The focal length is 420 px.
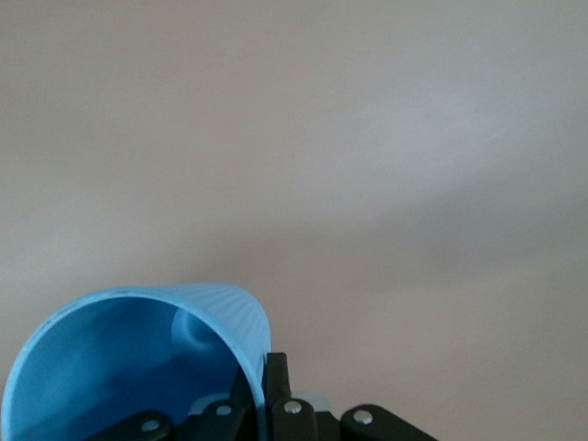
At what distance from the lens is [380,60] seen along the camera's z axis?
14.11 inches

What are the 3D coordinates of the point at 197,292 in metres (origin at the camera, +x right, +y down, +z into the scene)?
(-0.069, 0.052, 0.299)

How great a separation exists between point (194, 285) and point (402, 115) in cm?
23.3

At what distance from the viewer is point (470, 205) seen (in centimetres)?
36.2

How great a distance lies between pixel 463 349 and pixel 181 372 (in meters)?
0.26

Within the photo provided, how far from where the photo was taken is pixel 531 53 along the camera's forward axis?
1.145 ft

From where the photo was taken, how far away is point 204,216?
0.38 metres

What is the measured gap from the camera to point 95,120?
1.246 feet

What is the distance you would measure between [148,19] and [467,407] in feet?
1.48

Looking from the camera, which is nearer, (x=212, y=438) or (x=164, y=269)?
(x=212, y=438)

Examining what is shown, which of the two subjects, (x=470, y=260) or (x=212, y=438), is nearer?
(x=212, y=438)

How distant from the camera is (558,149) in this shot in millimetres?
353

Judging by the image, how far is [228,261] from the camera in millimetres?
381

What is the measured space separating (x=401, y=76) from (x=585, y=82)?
0.15 meters

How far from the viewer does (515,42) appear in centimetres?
34.9

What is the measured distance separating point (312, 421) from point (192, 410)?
87mm

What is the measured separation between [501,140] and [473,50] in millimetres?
80

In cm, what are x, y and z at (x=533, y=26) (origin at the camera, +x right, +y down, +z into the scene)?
(20.0, -16.3, 34.7)

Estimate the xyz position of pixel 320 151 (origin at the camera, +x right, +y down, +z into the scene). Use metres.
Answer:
(0.024, -0.061, 0.368)

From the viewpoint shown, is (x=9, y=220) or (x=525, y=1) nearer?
(x=525, y=1)

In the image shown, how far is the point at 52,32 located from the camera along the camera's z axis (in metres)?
0.38

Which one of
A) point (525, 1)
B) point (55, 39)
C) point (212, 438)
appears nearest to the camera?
point (212, 438)

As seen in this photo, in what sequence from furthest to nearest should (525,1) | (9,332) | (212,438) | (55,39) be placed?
(9,332) → (55,39) → (525,1) → (212,438)
